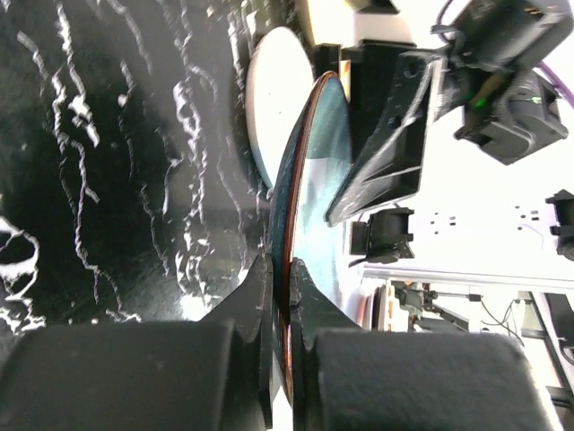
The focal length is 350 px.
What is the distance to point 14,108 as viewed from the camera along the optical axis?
15.8 centimetres

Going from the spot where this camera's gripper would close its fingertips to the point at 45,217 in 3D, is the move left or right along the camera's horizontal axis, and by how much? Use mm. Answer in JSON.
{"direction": "left", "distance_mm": 118}

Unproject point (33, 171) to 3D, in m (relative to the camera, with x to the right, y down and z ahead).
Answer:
(-0.122, -0.022, 0.166)

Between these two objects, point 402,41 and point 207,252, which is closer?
point 402,41

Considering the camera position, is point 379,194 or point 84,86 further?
point 379,194

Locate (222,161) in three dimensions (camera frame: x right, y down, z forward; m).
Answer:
(-0.060, -0.053, 0.320)

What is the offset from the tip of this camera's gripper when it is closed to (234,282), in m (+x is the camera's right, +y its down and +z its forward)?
(-0.051, 0.043, 0.193)

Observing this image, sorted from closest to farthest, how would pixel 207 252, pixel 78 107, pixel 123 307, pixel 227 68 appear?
pixel 78 107
pixel 123 307
pixel 207 252
pixel 227 68

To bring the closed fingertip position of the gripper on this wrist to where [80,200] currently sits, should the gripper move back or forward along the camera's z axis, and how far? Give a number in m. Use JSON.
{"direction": "forward", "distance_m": 0.039}

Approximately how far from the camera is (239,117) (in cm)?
34.7

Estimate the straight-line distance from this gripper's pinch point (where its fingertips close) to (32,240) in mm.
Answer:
122

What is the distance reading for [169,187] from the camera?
25.5 cm

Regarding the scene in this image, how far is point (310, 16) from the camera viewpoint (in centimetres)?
46.3

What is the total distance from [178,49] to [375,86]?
0.492ft

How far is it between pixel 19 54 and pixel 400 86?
0.207 m

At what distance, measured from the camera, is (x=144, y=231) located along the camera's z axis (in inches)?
9.15

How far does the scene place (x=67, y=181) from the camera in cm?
18.1

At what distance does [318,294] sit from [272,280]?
2.3cm

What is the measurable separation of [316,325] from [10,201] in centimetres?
15.8

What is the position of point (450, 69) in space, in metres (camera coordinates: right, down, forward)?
(0.129, -0.119, 0.276)

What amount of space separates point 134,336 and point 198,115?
0.276 meters

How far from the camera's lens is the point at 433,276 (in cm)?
88.6

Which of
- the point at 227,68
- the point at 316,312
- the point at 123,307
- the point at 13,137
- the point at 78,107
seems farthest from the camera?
the point at 227,68

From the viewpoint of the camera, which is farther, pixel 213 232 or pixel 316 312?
pixel 213 232

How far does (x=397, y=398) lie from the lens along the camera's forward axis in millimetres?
36

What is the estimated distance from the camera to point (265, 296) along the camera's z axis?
0.322 ft

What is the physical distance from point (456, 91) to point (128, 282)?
28.9cm
